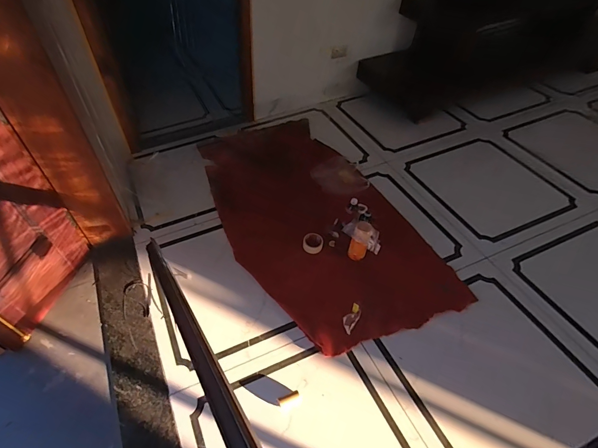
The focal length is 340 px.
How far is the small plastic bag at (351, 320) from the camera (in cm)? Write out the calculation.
Opposite edges: (359, 305), (344, 329)
Actual size ≈ 12.4 cm
Size in the image = √((359 − 344)² + (329 − 305)²) = 28 px
Depth = focal length × actual size / size in the image = 340 × 12.4 / 28 = 150.6 cm
